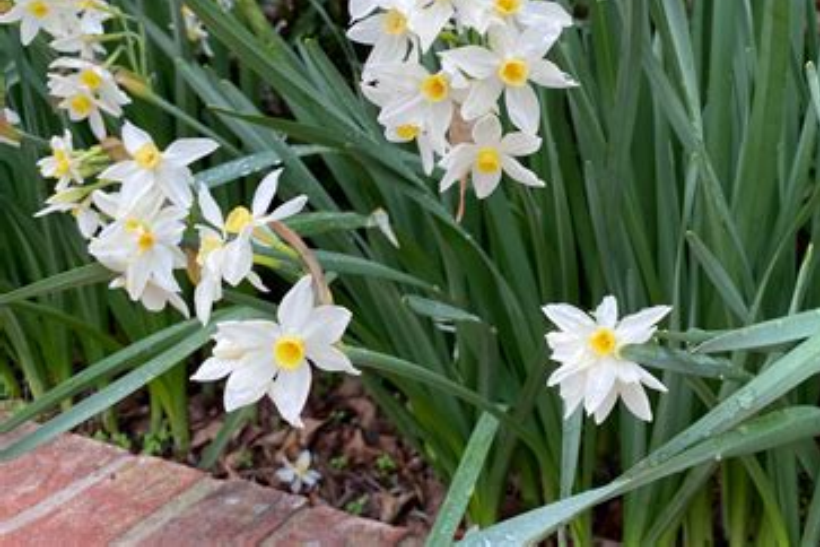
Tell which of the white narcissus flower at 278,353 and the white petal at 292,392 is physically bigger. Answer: The white narcissus flower
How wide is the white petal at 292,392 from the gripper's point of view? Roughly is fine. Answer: 1 cm
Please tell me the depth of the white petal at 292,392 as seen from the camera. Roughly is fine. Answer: 51 cm
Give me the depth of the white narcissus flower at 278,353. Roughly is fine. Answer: 51 cm
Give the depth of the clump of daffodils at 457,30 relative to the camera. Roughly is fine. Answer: 55 cm
